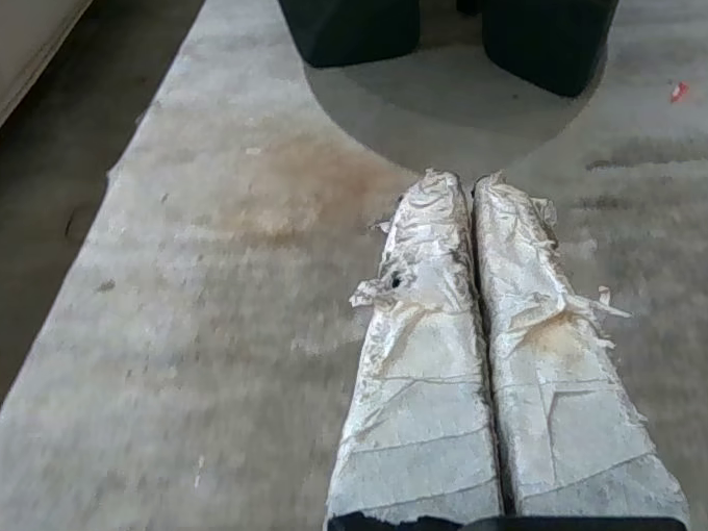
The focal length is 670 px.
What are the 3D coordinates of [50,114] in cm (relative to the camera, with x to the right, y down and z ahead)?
(-58.4, -29.4, 133.3)

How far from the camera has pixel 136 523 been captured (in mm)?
770

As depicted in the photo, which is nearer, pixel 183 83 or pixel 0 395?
pixel 0 395

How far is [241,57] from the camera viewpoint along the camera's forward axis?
4.570 ft

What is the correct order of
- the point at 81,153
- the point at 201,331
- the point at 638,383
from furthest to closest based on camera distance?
the point at 81,153 → the point at 201,331 → the point at 638,383

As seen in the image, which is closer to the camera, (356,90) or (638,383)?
(638,383)

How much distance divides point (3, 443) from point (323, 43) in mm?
857

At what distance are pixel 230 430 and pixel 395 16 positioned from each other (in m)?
0.82

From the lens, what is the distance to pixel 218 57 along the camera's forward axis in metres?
1.41

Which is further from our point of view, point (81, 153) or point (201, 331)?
point (81, 153)

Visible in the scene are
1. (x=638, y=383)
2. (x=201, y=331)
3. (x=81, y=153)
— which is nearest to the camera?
(x=638, y=383)

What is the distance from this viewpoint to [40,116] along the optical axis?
133.7 centimetres

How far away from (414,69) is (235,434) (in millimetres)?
797

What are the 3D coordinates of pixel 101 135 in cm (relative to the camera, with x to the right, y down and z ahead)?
(-46.2, -24.0, 126.5)

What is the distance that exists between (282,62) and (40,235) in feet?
1.86

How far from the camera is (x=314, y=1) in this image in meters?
1.21

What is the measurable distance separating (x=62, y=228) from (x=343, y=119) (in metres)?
0.50

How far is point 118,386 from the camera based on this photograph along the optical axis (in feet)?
2.93

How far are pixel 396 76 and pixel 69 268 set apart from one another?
26.52 inches

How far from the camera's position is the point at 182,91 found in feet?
4.39

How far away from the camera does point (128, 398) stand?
0.88m

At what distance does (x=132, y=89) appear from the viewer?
4.479ft

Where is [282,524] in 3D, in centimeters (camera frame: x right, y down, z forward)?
(-7.6, 27.9, 74.4)
